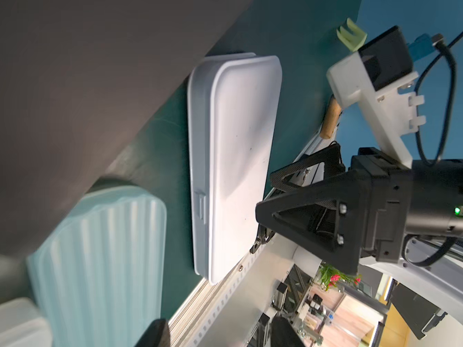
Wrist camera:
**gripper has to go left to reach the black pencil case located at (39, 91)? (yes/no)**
Yes.

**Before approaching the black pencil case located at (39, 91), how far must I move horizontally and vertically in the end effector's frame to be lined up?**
60 mm left; 78 mm up.

